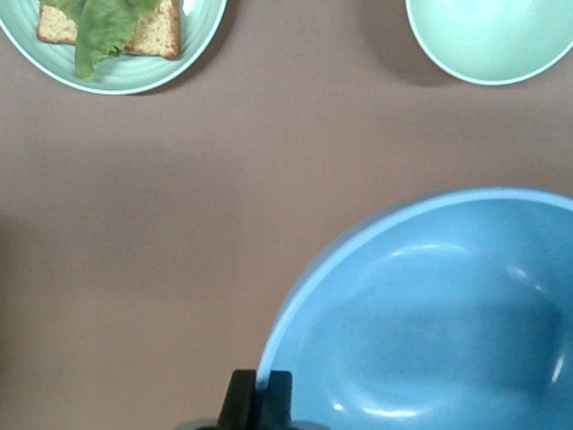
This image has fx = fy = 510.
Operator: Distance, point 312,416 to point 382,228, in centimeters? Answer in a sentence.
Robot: In the real scene, point 312,416 and point 382,228 are separated by 8.7 centimeters, point to point.
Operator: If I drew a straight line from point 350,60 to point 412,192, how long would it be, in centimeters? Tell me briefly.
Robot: Going straight from point 350,60 to point 412,192 covers 12.6 centimeters.
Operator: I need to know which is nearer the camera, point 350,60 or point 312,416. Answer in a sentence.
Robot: In this photo, of point 350,60 and point 312,416, the one closer to the camera is point 312,416.
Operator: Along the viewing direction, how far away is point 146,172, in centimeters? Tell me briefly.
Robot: The camera sees point 146,172 at a depth of 46.5 centimeters.
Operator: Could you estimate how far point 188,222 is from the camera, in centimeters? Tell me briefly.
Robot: The camera's distance to point 188,222 comes out to 47.5 centimeters.
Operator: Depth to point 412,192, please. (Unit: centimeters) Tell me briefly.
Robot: Along the camera's viewing axis, point 412,192 is 45.3 centimeters out.
